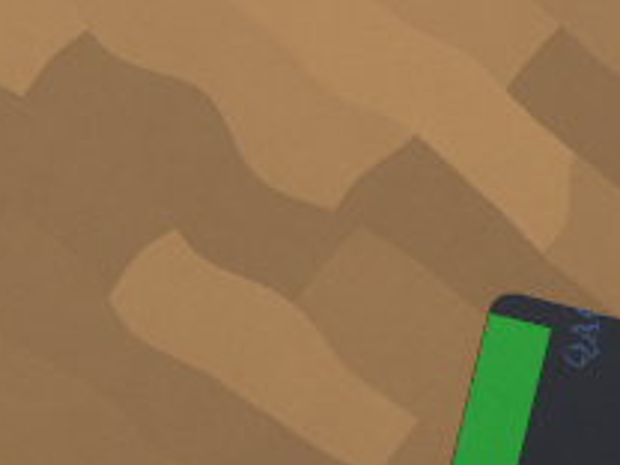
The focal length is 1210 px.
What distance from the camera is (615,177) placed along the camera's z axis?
16.5 centimetres

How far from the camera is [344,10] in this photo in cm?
16.2

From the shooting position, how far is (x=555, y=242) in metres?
0.164

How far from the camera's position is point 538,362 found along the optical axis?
0.163 meters
